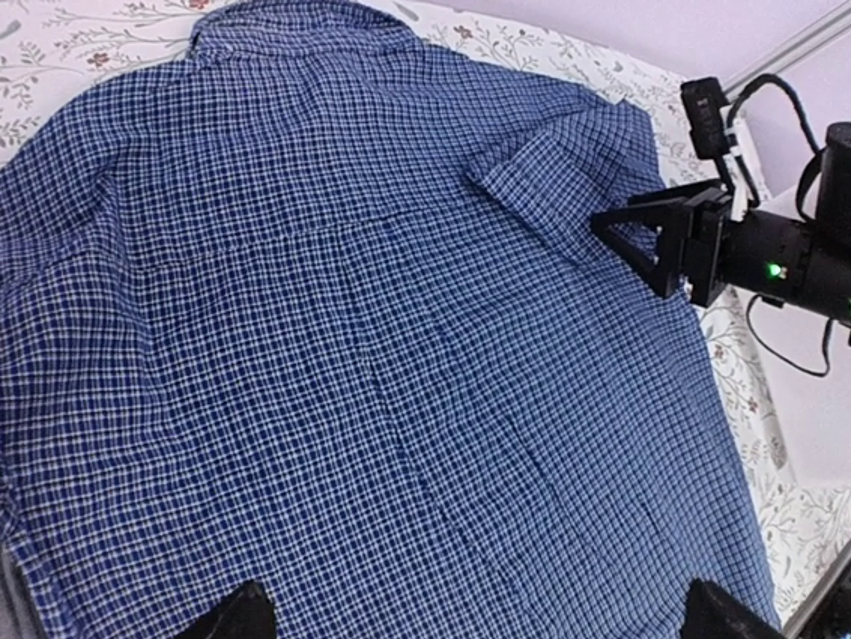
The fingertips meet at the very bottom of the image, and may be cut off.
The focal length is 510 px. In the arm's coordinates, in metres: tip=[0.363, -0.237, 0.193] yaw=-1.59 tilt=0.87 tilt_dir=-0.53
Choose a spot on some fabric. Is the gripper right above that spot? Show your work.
Fabric: pixel (328, 354)
Spot straight below the gripper: (301, 538)
Gap right in the picture: about 0.010 m
Gap up in the picture: about 0.102 m
Picture right, in the arm's axes = (cos(yaw), sin(yaw)) = (cos(-1.59), sin(-1.59)) = (-0.019, -1.000)
Picture up, in the arm's axes = (-sin(yaw), cos(yaw)) = (1.000, -0.019)
Move = gap right * picture right + gap up * picture up = 0.010 * (-0.019, -1.000) + 0.102 * (1.000, -0.019) = (0.102, -0.012) m
Goal = tip + move = (0.363, -0.237) + (0.102, -0.012) = (0.465, -0.249) m
Distance to move = sqrt(0.102^2 + (-0.012)^2) = 0.103 m
Lined up (within 0.02 m)? 0.103 >= 0.02, so no
